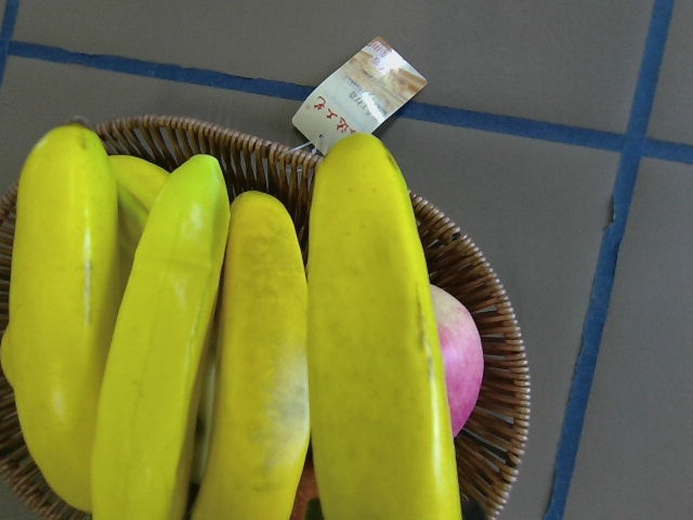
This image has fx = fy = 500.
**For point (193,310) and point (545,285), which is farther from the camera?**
point (545,285)

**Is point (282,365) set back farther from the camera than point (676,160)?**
nope

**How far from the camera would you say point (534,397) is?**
0.274 m

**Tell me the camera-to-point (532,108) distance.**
0.280 m

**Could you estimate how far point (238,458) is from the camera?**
0.184 m

